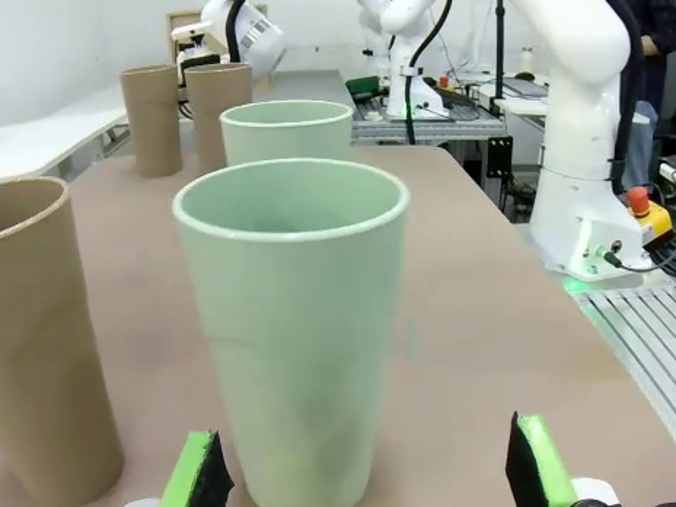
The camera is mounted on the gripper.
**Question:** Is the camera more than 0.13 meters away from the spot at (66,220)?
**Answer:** Yep

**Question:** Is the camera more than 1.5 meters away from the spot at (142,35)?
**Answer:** Yep

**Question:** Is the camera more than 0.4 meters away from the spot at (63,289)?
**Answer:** Nope

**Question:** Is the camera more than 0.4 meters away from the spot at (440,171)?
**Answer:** Yep

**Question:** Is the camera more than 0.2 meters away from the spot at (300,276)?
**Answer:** Nope

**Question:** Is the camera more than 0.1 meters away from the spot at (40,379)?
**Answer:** Yep

